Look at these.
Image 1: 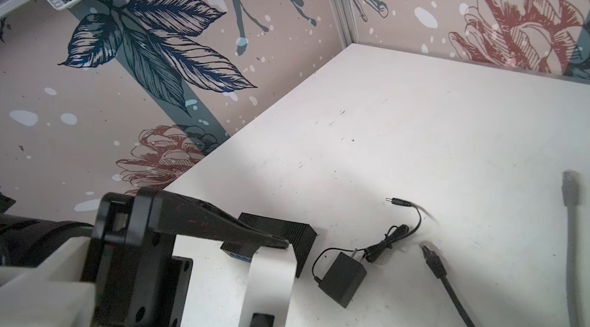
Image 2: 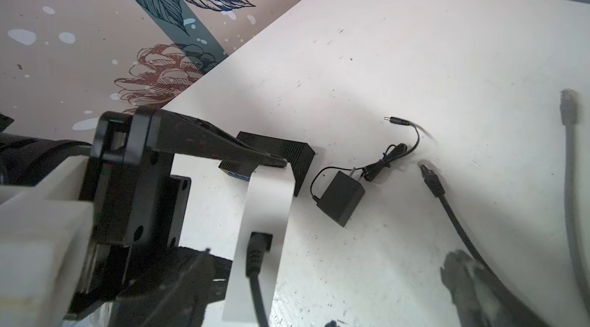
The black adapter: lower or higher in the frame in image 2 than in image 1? higher
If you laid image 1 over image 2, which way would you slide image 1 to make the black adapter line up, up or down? up
